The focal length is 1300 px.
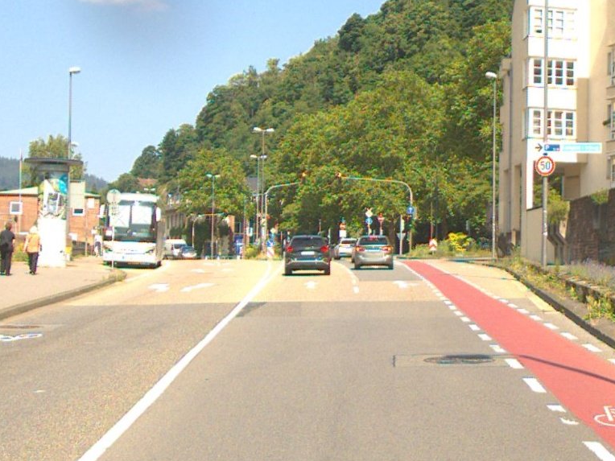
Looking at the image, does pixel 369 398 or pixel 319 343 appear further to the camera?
pixel 319 343

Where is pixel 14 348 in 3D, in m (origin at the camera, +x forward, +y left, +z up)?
(18.46, 4.09, -1.58)

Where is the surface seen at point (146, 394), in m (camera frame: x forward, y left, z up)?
(12.57, 1.55, -1.50)

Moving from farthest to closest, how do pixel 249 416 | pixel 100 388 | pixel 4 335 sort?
pixel 4 335 > pixel 100 388 > pixel 249 416

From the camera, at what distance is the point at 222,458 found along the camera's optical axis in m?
9.02

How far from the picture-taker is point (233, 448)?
9269mm

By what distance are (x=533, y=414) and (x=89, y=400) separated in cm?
417

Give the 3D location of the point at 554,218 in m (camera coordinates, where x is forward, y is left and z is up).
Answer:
(60.97, -11.68, 0.54)

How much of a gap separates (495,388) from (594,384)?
1015mm

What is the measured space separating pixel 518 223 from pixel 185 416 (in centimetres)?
6475

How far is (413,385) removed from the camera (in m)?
13.0

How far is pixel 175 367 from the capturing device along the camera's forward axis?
15083 mm

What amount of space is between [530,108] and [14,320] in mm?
50006

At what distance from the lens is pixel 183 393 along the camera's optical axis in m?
12.5

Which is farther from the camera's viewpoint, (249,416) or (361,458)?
(249,416)

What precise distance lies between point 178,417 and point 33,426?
1192 millimetres

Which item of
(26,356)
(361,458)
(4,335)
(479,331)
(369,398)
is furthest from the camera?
(4,335)

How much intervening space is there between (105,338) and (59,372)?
5052 millimetres

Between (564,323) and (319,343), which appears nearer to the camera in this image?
(319,343)

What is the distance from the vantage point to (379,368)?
48.2 feet

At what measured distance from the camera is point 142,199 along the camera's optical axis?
64119mm

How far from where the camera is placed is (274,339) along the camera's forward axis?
18.5 m

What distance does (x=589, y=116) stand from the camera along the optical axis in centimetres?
7158
